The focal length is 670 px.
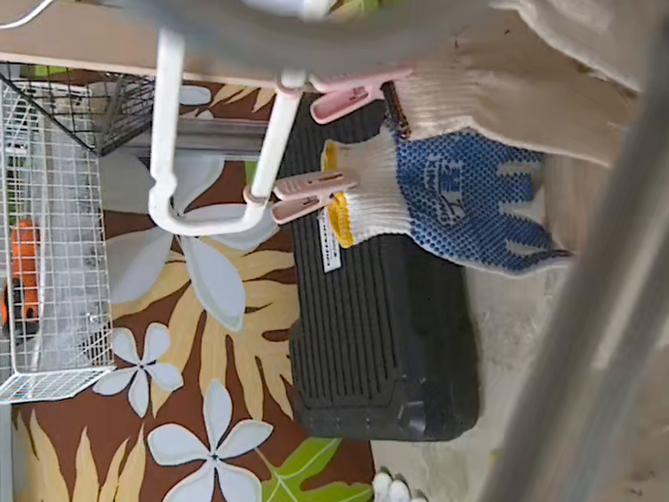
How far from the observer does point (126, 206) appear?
811 mm

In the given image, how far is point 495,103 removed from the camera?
36.3cm

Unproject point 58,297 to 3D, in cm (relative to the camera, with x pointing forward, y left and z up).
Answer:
(62.1, 25.5, -3.9)

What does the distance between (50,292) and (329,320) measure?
0.28m

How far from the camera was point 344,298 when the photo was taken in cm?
68.7

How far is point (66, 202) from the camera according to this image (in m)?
0.64

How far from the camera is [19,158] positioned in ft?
2.29

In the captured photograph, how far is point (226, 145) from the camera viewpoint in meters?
0.87

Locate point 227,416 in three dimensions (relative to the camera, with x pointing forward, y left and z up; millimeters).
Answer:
(795, 127, -181)

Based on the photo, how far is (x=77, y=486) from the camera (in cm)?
70.4

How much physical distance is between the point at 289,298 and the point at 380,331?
266 millimetres

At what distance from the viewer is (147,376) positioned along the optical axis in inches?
30.23

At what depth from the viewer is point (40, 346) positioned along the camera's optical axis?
61.3 cm

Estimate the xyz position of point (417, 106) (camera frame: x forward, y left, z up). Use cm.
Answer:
(35.2, -4.4, 7.2)
